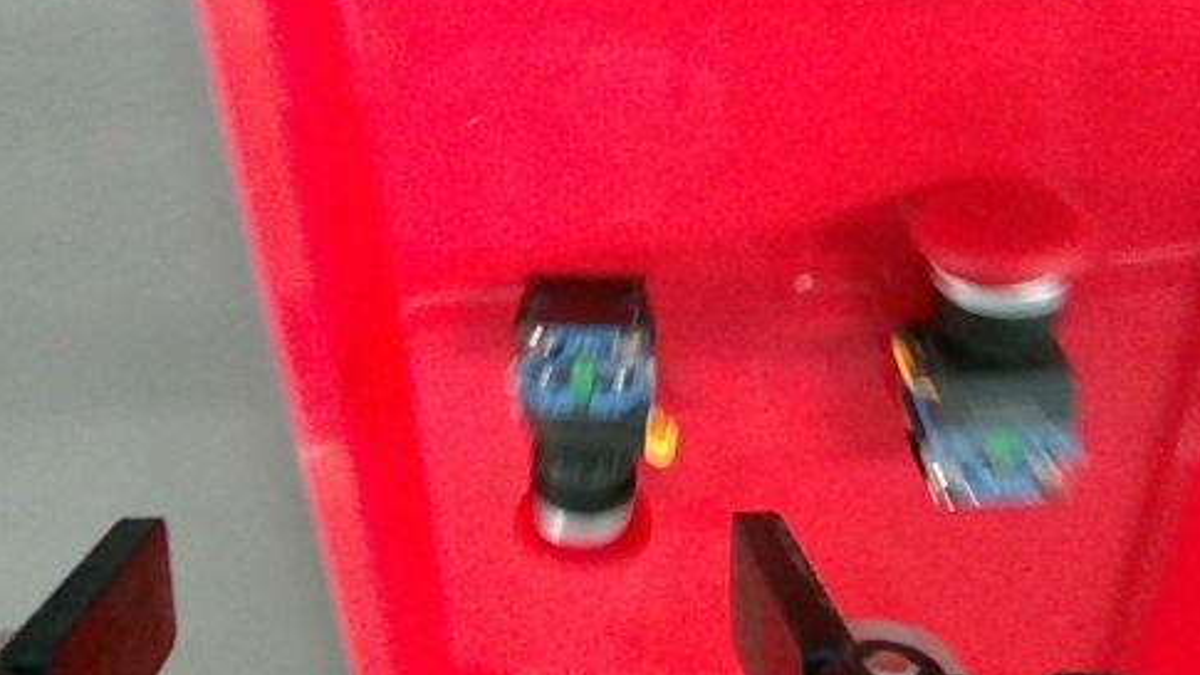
Estimate the red button at pixel x=988, y=231's real width, not how big it looks in the image.
=> Looks like 1.7 in.
I'd like the distance from the camera to the red button at pixel x=988, y=231.
=> Close to 8.8 in.
